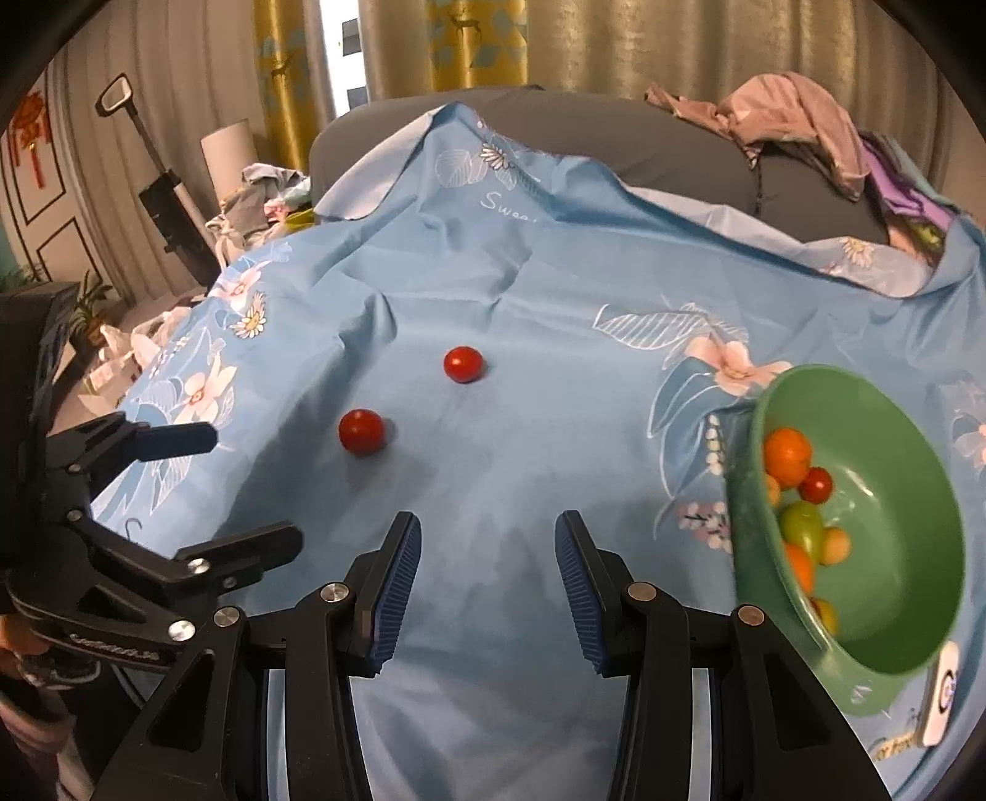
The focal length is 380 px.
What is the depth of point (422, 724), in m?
0.13
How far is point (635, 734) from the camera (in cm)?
4.0
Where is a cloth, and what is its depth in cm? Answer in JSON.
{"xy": [491, 713], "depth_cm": 13.6}
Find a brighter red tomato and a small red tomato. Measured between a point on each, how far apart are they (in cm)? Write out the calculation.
Brighter red tomato: at (463, 363), depth ≈ 27.3 cm
Small red tomato: at (361, 426), depth ≈ 23.6 cm
Difference across the image ≈ 7.9 cm
Depth difference = 27.3 − 23.6 = 3.7 cm
Distance = √(difference across the image² + depth difference²) = √(7.9² + 3.7²) = 8.7 cm
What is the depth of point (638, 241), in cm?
44.0
